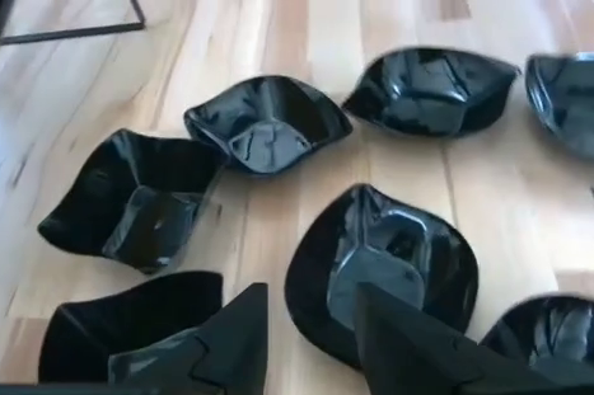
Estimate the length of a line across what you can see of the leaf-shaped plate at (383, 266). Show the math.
True size ≈ 8.6 cm
Opposite edges: (298, 248), (467, 324)
Size in pixels = √((467 − 298)² + (324 − 248)²) = 185 px
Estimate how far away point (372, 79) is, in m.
0.275
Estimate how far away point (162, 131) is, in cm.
31.2
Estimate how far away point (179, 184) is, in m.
0.268
